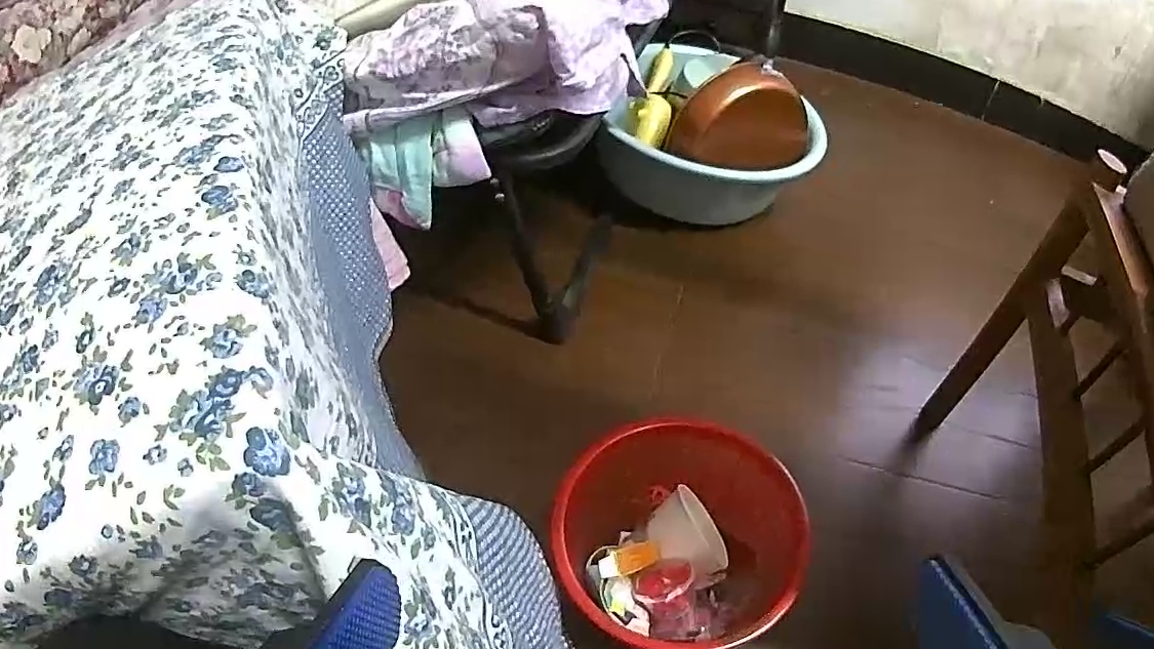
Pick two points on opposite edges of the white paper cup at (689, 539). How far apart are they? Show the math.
Physical size ~ 8.0 cm
Edges: (662, 504), (716, 574)
Size in pixels = sqrt((716 - 662)**2 + (574 - 504)**2) = 88 px
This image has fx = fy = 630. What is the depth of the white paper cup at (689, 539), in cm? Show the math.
Depth = focal length * physical size / size in pixels = 630 * 8.0 / 88 = 57.3 cm
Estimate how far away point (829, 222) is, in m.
1.020
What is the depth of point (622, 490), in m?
0.590
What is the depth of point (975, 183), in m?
1.176
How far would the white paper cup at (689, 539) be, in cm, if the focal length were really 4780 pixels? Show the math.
Depth = focal length * physical size / size in pixels = 4780 * 8.0 / 88 = 434.5 cm
